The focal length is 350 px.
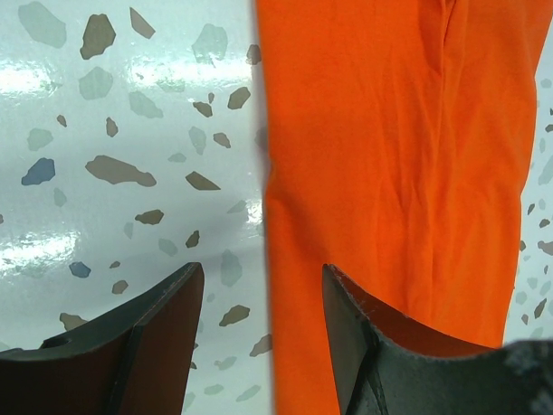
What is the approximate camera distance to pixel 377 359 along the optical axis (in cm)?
6.9

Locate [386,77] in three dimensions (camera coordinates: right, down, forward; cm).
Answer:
(6.3, -7.5, 20.2)

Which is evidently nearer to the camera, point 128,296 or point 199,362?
point 128,296

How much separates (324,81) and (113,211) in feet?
0.416

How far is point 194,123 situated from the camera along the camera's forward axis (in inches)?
6.98

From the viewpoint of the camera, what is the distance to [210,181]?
0.610 feet

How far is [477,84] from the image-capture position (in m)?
0.225

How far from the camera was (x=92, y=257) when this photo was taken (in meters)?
0.173

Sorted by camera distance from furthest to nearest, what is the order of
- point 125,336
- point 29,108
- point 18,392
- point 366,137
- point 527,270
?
1. point 527,270
2. point 366,137
3. point 29,108
4. point 125,336
5. point 18,392

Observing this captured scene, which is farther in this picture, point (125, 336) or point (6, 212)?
point (6, 212)

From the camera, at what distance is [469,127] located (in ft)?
0.756

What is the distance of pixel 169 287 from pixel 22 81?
113mm

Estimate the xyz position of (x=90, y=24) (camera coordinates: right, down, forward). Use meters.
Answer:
(-0.081, -0.079, 0.153)

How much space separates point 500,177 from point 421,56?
110 mm

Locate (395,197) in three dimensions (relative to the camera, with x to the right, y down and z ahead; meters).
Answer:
(0.075, -0.006, 0.222)

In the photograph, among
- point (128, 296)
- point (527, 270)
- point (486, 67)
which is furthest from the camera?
point (527, 270)

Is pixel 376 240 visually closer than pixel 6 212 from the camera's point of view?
No

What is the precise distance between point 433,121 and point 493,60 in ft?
0.205

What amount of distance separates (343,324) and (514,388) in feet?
0.229

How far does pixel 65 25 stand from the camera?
15.0cm

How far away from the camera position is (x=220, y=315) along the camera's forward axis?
20.4 centimetres

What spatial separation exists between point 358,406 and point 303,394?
0.162 meters

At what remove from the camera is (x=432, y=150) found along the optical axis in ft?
0.712
